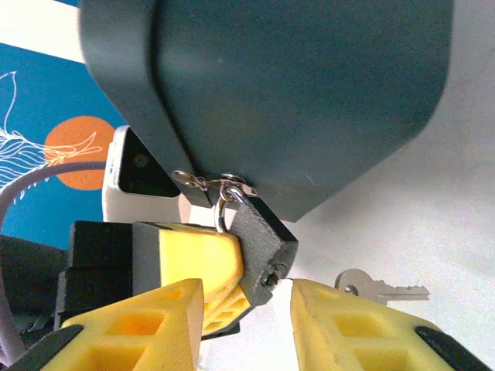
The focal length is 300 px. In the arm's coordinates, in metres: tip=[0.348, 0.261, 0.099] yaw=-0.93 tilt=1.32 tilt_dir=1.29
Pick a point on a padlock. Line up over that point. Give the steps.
Padlock: pixel (263, 241)
Where the gripper would land: (447, 301)
Offset right in the picture ≈ -0.005 m
Offset up in the picture ≈ 0.019 m
Picture right, in the arm's axes = (cos(yaw), sin(yaw)) = (cos(-0.93), sin(-0.93)) = (0.598, -0.802)
Picture up, in the arm's axes = (-sin(yaw), cos(yaw)) = (0.802, 0.598)
Move = offset right × picture right + offset up × picture up = -0.005 × (0.598, -0.802) + 0.019 × (0.802, 0.598) = (0.012, 0.015) m
Goal = tip + move = (0.348, 0.261) + (0.012, 0.015) = (0.360, 0.276) m
Distance to move = √(0.012² + 0.015²) = 0.019 m
Already lined up (within 0.02 m)? 0.019 < 0.02, so yes
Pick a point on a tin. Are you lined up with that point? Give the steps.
Tin: pixel (293, 92)
Where the gripper would land: (447, 301)
Offset right in the picture ≈ 0.047 m, after correcting for the viewing angle (in raw pixels, the point is left of the landing spot)
Offset up in the picture ≈ 0.038 m
Picture right, in the arm's axes = (cos(yaw), sin(yaw)) = (cos(-0.93), sin(-0.93)) = (0.598, -0.802)
Picture up, in the arm's axes = (-sin(yaw), cos(yaw)) = (0.802, 0.598)
Move = offset right × picture right + offset up × picture up = 0.047 × (0.598, -0.802) + 0.038 × (0.802, 0.598) = (0.059, -0.015) m
Goal = tip + move = (0.348, 0.261) + (0.059, -0.015) = (0.407, 0.246) m
Distance to move = √(0.059² + (-0.015)²) = 0.061 m
Lined up (within 0.02 m)? 0.061 ≥ 0.02, so no
